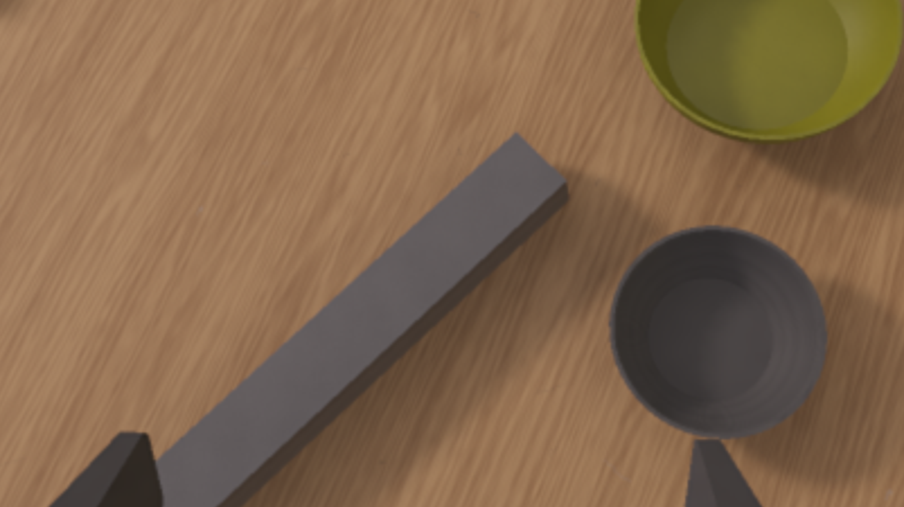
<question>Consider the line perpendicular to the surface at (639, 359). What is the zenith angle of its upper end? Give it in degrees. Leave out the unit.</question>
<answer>58</answer>
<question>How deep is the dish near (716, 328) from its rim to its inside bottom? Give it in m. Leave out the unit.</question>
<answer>0.022</answer>
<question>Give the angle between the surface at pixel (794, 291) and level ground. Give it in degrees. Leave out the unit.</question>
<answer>62</answer>
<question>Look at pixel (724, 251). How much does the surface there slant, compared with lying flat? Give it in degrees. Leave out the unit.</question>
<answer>60</answer>
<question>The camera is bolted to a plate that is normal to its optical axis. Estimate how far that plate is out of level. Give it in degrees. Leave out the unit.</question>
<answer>17</answer>
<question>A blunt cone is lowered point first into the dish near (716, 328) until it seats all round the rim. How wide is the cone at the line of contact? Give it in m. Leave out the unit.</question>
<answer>0.069</answer>
